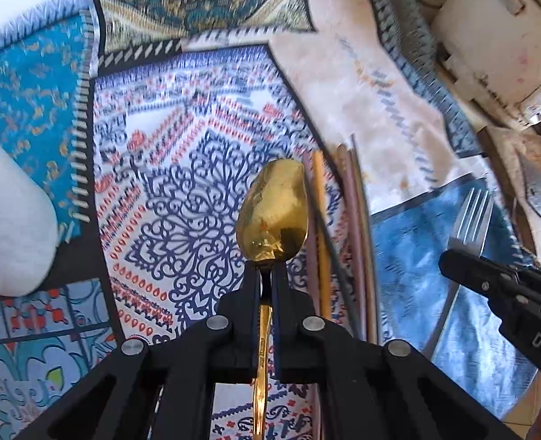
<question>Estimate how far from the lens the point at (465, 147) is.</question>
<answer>24.6 cm.</answer>
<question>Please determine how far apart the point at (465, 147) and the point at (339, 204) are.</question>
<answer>19.5 cm.</answer>
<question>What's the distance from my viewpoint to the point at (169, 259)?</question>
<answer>15.9 cm.</answer>
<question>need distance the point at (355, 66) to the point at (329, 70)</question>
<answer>3.7 cm.</answer>
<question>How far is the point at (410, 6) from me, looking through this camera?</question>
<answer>26.1 cm.</answer>
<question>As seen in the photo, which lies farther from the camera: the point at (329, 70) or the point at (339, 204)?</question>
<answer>The point at (329, 70).</answer>
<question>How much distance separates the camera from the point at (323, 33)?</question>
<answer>26.3 cm.</answer>
